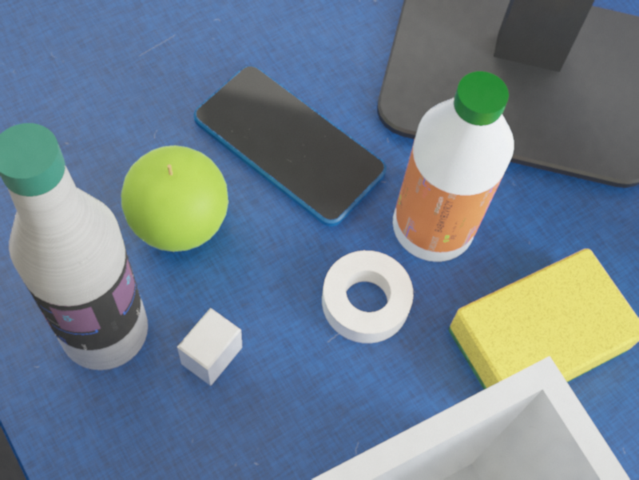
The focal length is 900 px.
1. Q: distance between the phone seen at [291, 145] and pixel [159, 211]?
about 0.135 m
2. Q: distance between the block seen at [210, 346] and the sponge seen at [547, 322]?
about 0.225 m
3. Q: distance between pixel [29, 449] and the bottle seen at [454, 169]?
about 0.326 m
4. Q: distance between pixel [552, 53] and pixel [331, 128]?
about 0.187 m
